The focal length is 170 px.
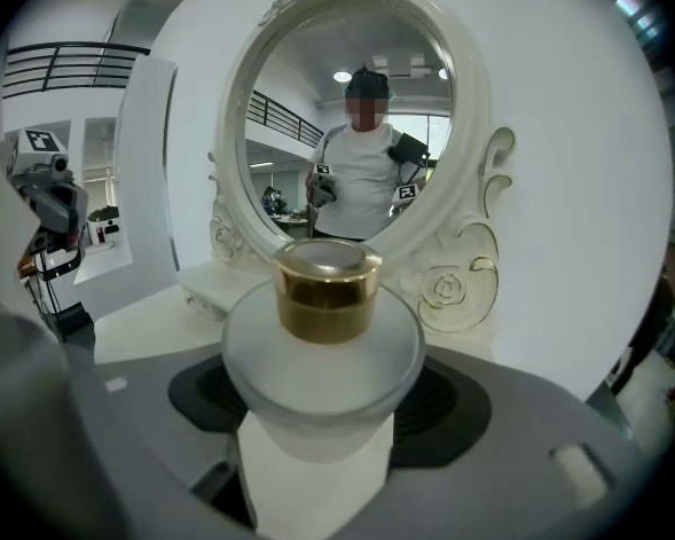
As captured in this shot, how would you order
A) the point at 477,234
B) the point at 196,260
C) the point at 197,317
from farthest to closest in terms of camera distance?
the point at 196,260 > the point at 197,317 > the point at 477,234

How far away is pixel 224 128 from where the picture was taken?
1.009ft

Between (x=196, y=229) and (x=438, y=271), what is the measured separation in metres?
0.857

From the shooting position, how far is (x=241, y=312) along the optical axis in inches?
3.58

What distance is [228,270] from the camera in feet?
1.465

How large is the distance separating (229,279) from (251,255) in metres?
0.093

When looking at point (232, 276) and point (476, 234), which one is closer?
point (476, 234)

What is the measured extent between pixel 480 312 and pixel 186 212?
1053 millimetres

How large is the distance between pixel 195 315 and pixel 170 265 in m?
0.755

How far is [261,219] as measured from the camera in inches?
14.80

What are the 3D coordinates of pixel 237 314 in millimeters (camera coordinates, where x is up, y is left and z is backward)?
(-26, 57, -90)

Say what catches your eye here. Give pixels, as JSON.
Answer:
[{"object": "oval mirror", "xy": [348, 141]}, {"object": "gold cap", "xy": [326, 288]}]

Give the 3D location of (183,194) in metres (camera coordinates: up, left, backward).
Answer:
(0.342, 0.704, -0.584)

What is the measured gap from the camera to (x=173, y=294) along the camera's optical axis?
44.4cm

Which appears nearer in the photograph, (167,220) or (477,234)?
(477,234)

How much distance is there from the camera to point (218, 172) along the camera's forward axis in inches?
13.87

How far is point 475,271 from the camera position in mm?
217

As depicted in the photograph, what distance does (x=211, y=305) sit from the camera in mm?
365
